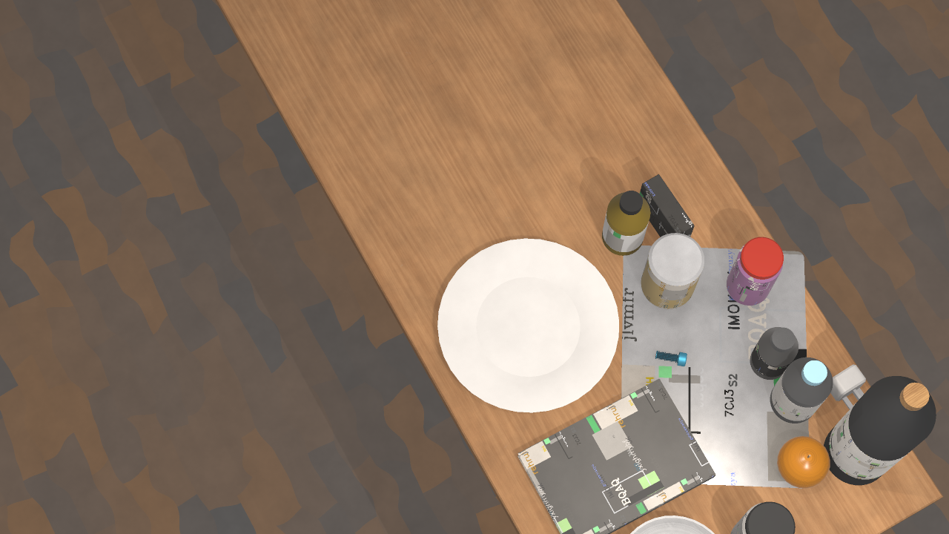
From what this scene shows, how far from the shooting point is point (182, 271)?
9.873 feet

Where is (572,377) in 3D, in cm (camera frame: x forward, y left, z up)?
(218.0, -13.2, -14.9)

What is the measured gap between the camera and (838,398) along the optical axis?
2163 mm

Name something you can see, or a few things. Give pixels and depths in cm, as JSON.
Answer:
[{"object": "plate", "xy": [528, 325], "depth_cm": 221.2}]

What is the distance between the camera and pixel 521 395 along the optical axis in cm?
217.2

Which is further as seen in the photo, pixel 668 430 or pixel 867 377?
pixel 867 377

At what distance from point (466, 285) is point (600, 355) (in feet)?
0.680

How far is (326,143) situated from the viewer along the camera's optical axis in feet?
7.557

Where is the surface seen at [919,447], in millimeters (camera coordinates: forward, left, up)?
(2900, -798, -324)

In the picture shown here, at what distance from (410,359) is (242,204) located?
441mm

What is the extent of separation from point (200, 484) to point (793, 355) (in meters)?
1.215

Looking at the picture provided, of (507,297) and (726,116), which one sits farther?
(726,116)

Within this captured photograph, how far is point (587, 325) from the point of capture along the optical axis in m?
2.208

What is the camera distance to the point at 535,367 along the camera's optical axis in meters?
2.192

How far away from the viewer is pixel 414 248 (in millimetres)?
2252

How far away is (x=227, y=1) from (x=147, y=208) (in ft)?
2.532

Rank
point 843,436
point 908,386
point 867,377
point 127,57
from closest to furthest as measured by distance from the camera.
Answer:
1. point 908,386
2. point 843,436
3. point 867,377
4. point 127,57

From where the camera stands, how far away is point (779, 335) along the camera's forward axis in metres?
2.095
